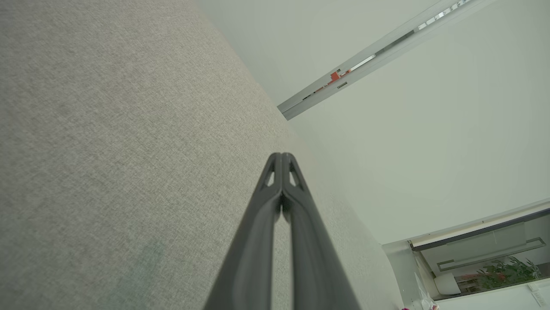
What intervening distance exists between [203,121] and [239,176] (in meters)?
0.074

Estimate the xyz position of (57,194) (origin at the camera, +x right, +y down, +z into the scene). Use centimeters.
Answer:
(-12.7, 2.7, 11.6)

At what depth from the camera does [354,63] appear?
670 mm

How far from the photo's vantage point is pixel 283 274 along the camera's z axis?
228mm

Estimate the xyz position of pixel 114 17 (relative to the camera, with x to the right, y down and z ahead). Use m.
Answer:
(-0.158, -0.130, 0.199)

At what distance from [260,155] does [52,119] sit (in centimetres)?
20.5

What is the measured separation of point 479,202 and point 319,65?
38.93 inches

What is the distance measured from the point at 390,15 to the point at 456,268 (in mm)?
4986

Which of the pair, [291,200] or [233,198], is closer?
[291,200]

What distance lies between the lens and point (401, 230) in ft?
3.647

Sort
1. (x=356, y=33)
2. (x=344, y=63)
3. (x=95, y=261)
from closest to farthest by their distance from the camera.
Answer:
(x=95, y=261) < (x=356, y=33) < (x=344, y=63)

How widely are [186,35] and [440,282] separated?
5.310 m

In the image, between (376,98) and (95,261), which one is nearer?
(95,261)

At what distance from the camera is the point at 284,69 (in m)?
0.707

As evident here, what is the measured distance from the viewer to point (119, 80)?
17.3 cm

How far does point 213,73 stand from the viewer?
292mm

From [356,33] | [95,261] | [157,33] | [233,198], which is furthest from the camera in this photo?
[356,33]

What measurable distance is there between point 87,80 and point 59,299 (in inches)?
5.65

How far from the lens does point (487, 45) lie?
1.933 feet

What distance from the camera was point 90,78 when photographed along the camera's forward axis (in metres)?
0.155

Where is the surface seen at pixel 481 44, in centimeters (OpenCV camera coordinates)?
(61.4, -31.0, 59.0)

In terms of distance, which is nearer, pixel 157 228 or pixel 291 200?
pixel 291 200

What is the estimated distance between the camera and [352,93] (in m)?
0.726
